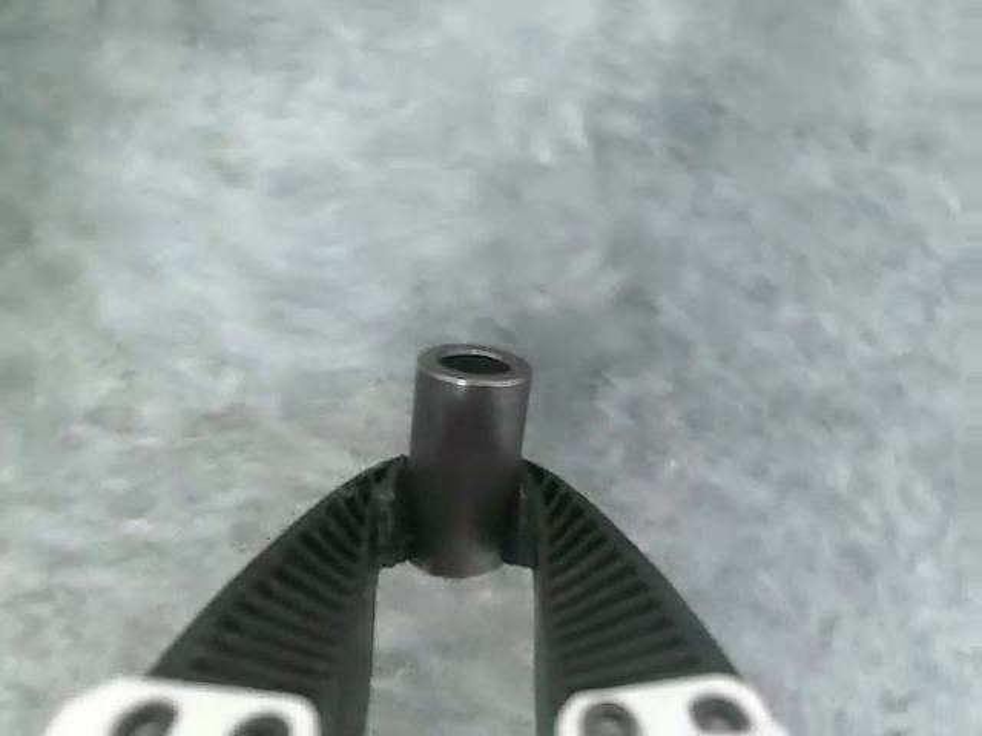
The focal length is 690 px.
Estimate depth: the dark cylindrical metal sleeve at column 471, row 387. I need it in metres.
roughly 0.109 m
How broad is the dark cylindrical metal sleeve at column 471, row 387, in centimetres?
roughly 1.8 cm
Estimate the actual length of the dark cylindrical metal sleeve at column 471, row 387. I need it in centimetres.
roughly 4.0 cm
